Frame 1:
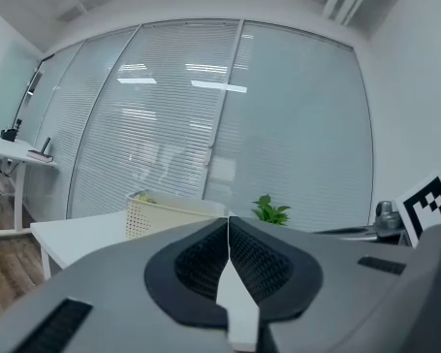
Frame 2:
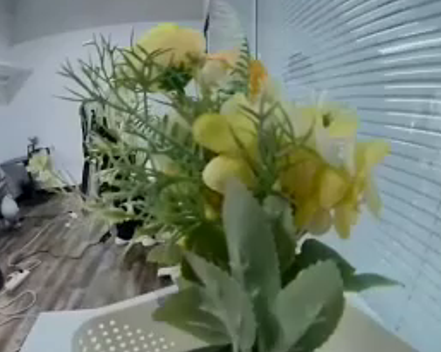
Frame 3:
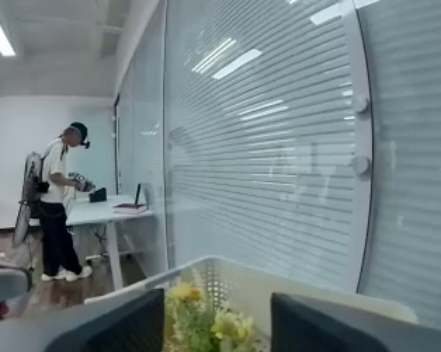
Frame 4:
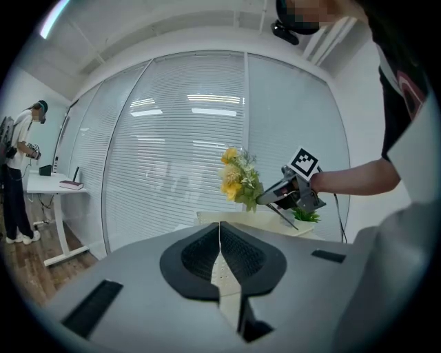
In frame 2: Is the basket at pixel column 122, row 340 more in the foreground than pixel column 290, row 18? yes
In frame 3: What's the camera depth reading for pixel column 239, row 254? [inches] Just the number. 26
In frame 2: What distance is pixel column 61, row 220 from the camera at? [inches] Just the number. 115
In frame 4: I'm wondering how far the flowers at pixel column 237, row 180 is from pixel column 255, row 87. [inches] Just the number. 33
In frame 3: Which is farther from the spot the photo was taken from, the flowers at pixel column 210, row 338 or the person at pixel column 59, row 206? person
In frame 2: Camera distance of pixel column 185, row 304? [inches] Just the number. 4
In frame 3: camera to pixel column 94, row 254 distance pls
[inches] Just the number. 92
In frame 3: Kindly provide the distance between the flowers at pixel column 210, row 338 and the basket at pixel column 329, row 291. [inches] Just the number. 7
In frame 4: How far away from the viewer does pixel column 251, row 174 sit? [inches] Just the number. 10
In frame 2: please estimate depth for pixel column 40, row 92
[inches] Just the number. 145
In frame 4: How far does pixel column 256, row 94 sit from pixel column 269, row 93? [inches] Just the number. 5
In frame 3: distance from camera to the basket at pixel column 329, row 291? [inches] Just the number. 10
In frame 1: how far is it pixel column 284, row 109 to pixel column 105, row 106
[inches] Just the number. 53
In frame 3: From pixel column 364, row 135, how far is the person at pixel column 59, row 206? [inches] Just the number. 92
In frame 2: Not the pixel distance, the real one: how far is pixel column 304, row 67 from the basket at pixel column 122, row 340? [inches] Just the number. 27
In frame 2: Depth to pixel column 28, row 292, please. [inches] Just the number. 64
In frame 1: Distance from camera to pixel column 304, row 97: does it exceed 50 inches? no
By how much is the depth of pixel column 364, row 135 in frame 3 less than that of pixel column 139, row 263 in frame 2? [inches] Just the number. 64
